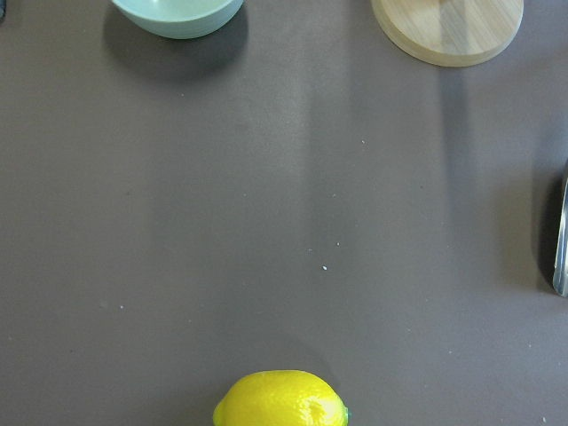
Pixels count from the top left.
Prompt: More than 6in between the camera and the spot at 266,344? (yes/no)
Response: Yes.

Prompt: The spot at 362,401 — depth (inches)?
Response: 12.7

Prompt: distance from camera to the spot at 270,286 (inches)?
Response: 13.4

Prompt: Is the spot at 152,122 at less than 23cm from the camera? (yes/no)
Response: No.

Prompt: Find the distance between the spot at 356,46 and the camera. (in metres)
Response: 0.395

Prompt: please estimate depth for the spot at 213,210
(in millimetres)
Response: 352

